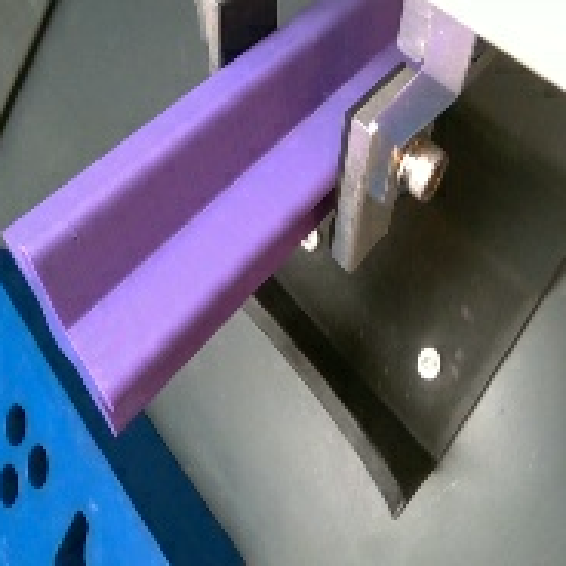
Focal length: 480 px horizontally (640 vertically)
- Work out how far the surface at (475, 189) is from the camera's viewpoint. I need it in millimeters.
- 221 millimeters
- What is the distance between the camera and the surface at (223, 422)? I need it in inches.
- 10.8 inches
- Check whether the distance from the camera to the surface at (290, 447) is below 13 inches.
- yes
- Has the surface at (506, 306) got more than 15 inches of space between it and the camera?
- no
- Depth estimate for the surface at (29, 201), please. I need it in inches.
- 14.3 inches
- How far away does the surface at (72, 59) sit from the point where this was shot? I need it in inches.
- 14.1 inches
